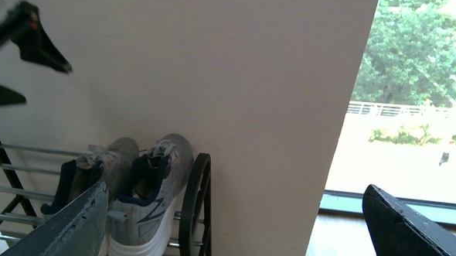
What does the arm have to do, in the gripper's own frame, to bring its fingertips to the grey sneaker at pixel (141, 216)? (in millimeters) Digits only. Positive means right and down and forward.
(-95, 223, 198)
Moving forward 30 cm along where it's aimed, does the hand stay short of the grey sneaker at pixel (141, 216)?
no
